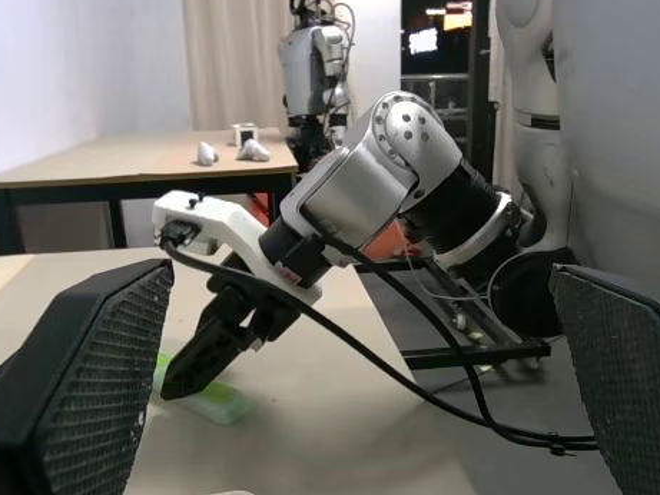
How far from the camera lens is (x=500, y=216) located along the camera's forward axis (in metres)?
0.379

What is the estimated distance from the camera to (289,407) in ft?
1.272

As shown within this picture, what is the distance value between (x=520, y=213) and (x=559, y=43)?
11.6 centimetres

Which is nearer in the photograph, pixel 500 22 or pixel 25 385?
pixel 25 385

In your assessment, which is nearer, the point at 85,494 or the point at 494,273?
the point at 85,494

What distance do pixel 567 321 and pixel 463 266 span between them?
11.53 inches

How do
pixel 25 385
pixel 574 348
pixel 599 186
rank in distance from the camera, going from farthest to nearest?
pixel 599 186 > pixel 574 348 > pixel 25 385

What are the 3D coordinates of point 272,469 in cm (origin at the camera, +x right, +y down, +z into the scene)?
(-3.3, 12.9, 32.5)

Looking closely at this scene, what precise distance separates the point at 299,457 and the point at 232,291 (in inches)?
4.25

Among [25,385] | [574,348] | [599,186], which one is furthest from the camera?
[599,186]

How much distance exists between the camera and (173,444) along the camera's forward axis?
35.1 cm

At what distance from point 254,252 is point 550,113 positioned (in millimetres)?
209

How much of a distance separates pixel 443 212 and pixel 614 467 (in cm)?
30.0

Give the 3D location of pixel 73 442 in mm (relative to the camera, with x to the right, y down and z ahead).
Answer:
(-29, 22, 64)

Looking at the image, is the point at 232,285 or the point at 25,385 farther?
the point at 232,285

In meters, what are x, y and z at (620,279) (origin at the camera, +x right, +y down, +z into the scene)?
(0.045, 0.005, 0.088)

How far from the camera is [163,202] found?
1.160ft

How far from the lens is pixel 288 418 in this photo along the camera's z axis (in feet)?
1.230

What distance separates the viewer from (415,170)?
35.7 centimetres

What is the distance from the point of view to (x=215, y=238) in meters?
0.357

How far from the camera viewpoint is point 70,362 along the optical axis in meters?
0.064

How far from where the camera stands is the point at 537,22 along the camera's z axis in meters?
0.345

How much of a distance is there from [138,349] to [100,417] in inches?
0.64
